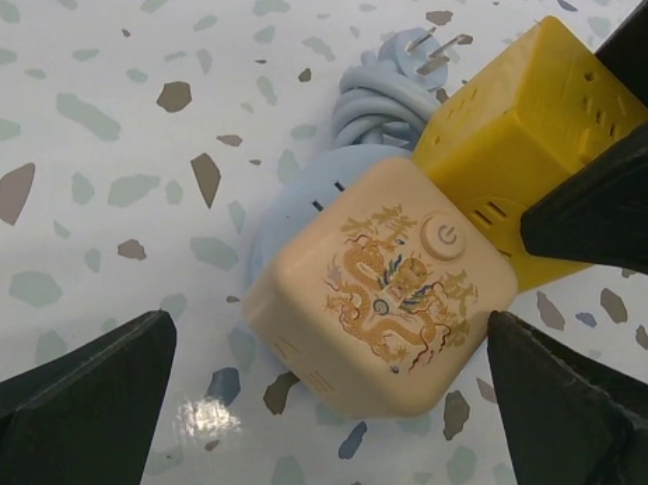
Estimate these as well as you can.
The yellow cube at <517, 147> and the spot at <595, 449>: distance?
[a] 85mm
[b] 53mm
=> a
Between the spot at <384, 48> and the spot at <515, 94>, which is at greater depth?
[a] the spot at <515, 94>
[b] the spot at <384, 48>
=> b
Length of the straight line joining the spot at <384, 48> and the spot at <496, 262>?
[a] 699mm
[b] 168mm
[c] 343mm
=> b
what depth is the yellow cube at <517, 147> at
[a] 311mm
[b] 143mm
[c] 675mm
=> b
